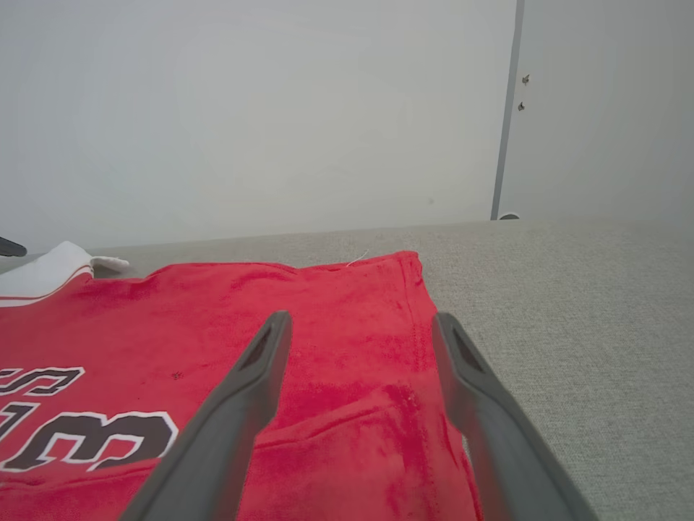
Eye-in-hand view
is the spot at pixel (x=134, y=202) nearer to camera compared to the spot at pixel (x=85, y=52)
A: No
B: Yes
A
Straight-line distance, the spot at pixel (x=85, y=52) to the spot at pixel (x=502, y=311)?
A: 117.7 cm
B: 226.4 cm
C: 61.2 cm
D: 31.8 cm
C
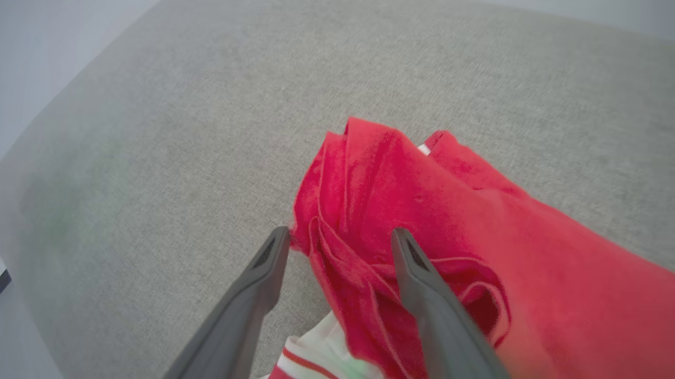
is the spot at pixel (x=252, y=133) nearer to camera compared to the spot at pixel (x=409, y=247)
A: Yes
B: No
B
Straight-line distance, the spot at pixel (x=409, y=247) to the spot at pixel (x=79, y=99)?
A: 21.9 cm
B: 93.2 cm
C: 45.1 cm
C
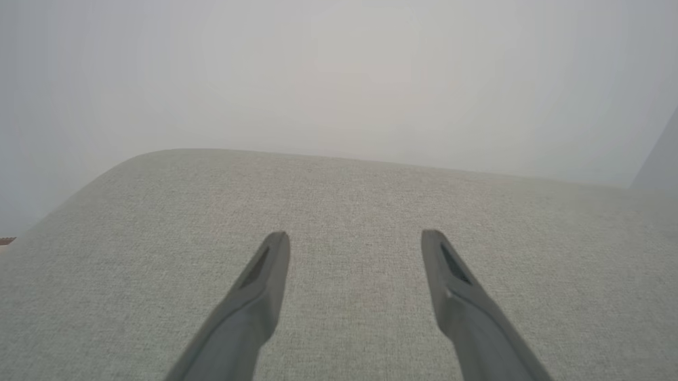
is the spot at pixel (x=133, y=217) nearer to camera compared to the spot at pixel (x=159, y=284)
A: Yes
B: No
B
Straight-line distance, the spot at pixel (x=159, y=284) to the spot at pixel (x=224, y=70)?
A: 46.7 cm
B: 22.7 cm
A
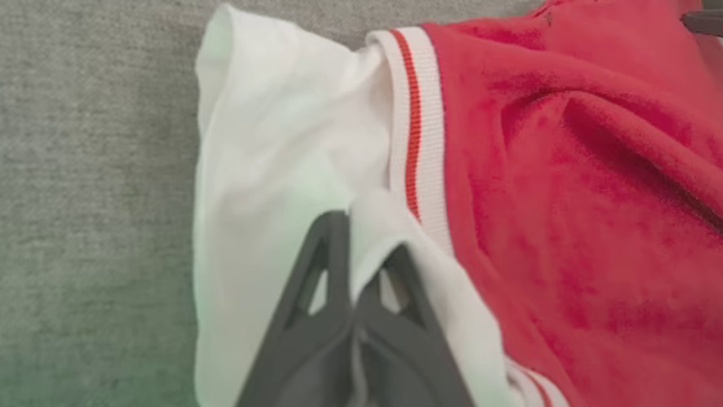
is the spot at pixel (x=525, y=252) nearer to camera compared to the spot at pixel (x=670, y=336)
A: No
B: Yes
B
Straight-line distance, the spot at pixel (x=670, y=336) to the spot at pixel (x=333, y=276)?
A: 15.8 cm
B: 10.1 cm
C: 24.6 cm
A
